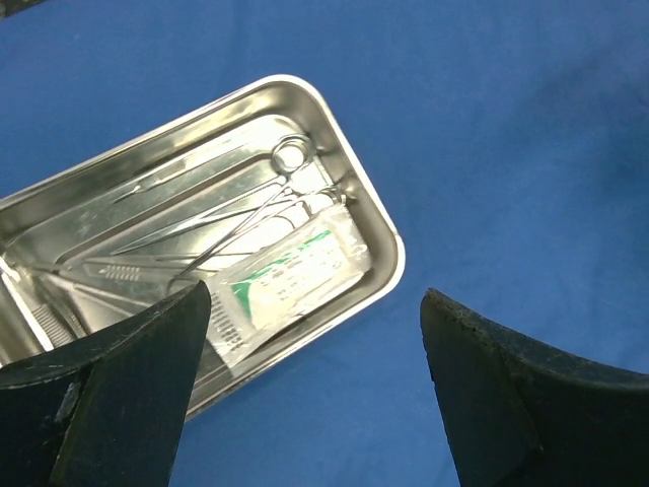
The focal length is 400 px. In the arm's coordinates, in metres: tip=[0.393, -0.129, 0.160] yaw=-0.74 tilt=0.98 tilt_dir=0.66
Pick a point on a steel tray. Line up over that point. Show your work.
Steel tray: pixel (390, 245)
Spot straight below the gripper: (270, 290)
Offset right in the picture ~ 0.076 m
Offset up in the picture ~ 0.031 m
Picture right, in the arm's axes = (cos(yaw), sin(yaw)) = (cos(-0.74), sin(-0.74)) = (0.738, -0.674)
Picture up, in the arm's axes = (-sin(yaw), cos(yaw)) = (0.674, 0.738)
Move = offset right * picture right + offset up * picture up = 0.076 * (0.738, -0.674) + 0.031 * (0.674, 0.738) = (0.077, -0.028) m
Target = tip + move = (0.393, -0.129) + (0.077, -0.028) = (0.470, -0.157) m
Length of the move = sqrt(0.077**2 + (-0.028)**2) = 0.082 m
Lined up already (within 0.02 m)? 0.082 >= 0.02, so no
